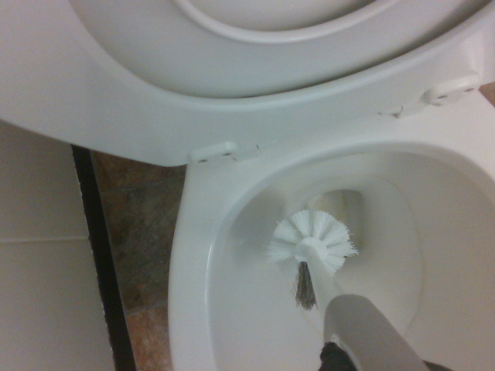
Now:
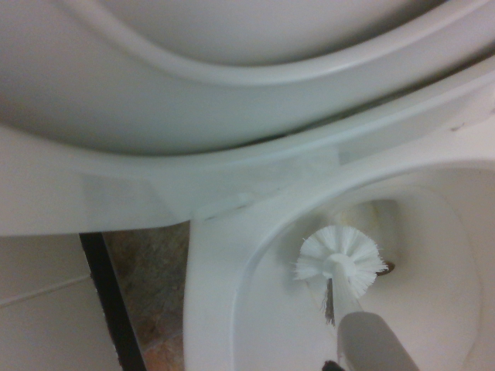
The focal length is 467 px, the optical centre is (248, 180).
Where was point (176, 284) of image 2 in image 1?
[163, 258]
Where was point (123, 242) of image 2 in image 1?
[119, 216]
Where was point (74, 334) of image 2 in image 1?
[70, 283]
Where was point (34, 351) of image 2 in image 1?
[37, 287]
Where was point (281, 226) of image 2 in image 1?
[256, 180]
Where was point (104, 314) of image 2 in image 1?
[96, 274]
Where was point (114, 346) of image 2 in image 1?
[102, 304]
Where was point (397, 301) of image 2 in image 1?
[354, 277]
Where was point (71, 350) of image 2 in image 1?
[67, 296]
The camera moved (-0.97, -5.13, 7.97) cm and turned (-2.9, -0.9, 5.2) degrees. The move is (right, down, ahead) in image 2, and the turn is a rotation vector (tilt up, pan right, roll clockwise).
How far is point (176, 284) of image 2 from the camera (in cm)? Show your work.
Same point in image 1: (163, 258)
Lens distortion: small
Corrected for the turn = (163, 258) rotated by (2.9, 0.9, -5.2) degrees = (177, 241)
Disparity in y = 241 − 284 = -43 px
Pixels from centre = 241 − 180 = 61 px
Depth = (focal length × move down − pixels from centre × move ahead) / disparity = (467 × (-5.13) − 61 × 7.97) / (-43) = (-2395.71 − 486.17) / (-43) = -2881.88 / (-43) = 67.0 cm
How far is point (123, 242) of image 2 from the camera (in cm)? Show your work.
Same point in image 1: (119, 216)
Lens distortion: small
Corrected for the turn = (119, 216) rotated by (2.9, 0.9, -5.2) degrees = (130, 203)
Disparity in y = 203 − 242 = -39 px
Pixels from centre = 203 − 180 = 23 px
Depth = (focal length × move down − pixels from centre × move ahead) / disparity = (467 × (-5.13) − 23 × 7.97) / (-39) = (-2395.71 − 183.31) / (-39) = -2579.02 / (-39) = 66.1 cm
